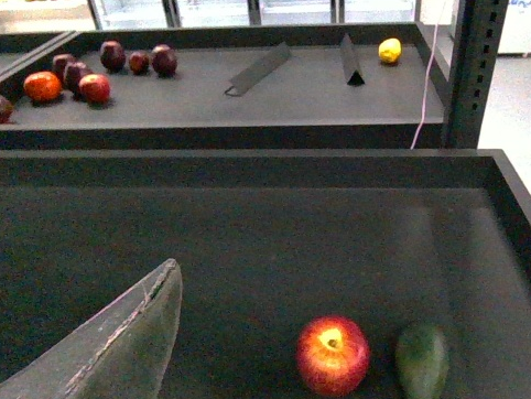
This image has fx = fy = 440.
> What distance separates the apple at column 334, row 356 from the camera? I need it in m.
0.455 m
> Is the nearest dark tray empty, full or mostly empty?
Mostly empty
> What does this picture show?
A shiny red apple and a dark green fruit-like item lie in a dark tray, with more fruit-like items on a grey surface behind it and a grey gripper part at the lower left.
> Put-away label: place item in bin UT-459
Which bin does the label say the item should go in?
The item should go in bin UT-459.
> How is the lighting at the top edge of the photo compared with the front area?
Much brighter, nearly washed out
